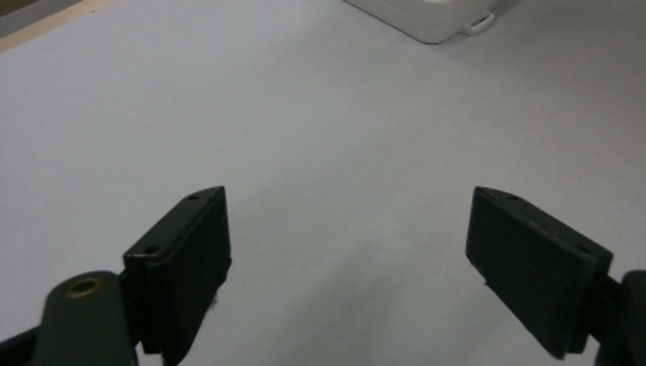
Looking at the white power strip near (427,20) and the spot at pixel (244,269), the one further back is the white power strip near (427,20).
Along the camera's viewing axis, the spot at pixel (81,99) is 24.2 centimeters out.
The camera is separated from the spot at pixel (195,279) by 7.2 centimeters.
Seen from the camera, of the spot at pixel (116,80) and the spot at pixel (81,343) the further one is the spot at pixel (116,80).
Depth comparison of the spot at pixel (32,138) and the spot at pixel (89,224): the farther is the spot at pixel (32,138).
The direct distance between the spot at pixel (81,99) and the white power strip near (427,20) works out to 25.0 centimeters.
